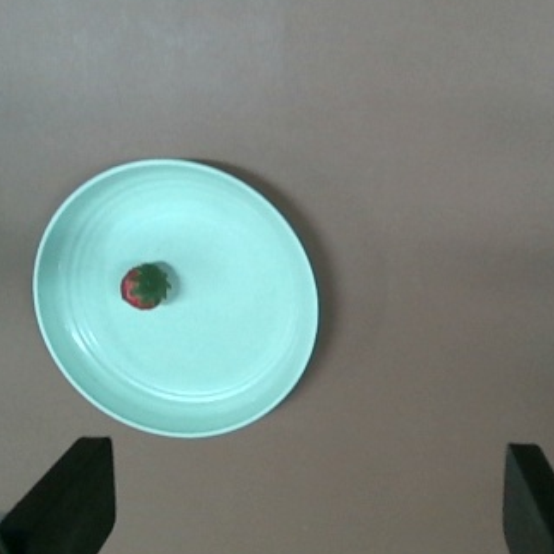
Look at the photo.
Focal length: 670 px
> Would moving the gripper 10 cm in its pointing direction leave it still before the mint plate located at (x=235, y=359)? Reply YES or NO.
YES.
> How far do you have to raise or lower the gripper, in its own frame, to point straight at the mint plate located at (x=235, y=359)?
Down by 58 mm.
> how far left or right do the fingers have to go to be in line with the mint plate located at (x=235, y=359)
Left by 73 mm.
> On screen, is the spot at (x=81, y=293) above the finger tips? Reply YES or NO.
YES.
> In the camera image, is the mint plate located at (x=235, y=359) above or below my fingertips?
Above.
